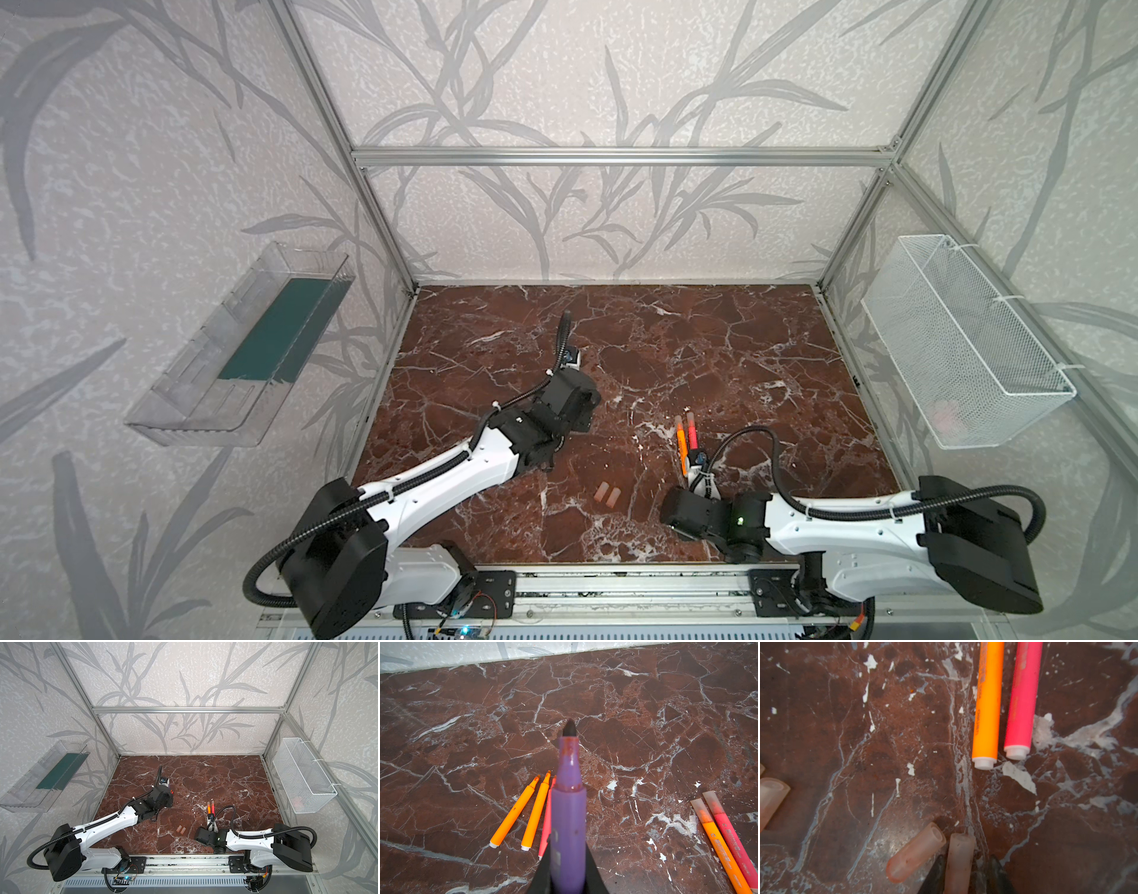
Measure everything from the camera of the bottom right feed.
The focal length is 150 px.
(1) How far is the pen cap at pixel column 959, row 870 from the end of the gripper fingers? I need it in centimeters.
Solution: 0.6 cm
